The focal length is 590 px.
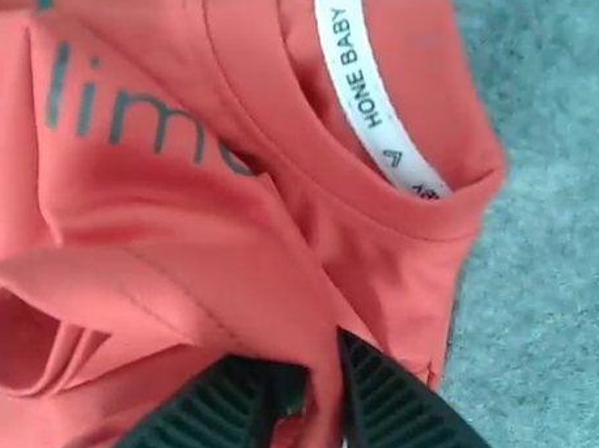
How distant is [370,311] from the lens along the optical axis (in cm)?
15.8

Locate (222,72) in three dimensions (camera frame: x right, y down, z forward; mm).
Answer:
(-17, -34, 135)

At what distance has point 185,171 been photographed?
133 millimetres

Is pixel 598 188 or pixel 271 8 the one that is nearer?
pixel 271 8

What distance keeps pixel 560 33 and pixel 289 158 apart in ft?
0.249

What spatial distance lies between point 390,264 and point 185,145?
59mm

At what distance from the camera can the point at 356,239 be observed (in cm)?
15.1

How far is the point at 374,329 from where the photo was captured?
6.33 inches

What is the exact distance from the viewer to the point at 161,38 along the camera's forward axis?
0.134 meters

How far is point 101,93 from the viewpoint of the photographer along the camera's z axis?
13.1 cm

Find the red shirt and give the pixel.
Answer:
[158, 260]

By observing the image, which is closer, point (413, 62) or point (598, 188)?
point (413, 62)

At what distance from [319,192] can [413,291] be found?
38 mm

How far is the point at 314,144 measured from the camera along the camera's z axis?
138 millimetres

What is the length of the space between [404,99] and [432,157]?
0.015 meters

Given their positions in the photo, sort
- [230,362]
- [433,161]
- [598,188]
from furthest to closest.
1. [598,188]
2. [433,161]
3. [230,362]

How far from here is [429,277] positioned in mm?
153

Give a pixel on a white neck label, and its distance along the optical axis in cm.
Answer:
(369, 85), 12.9 cm

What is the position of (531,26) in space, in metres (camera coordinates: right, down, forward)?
(0.059, -0.050, 0.147)
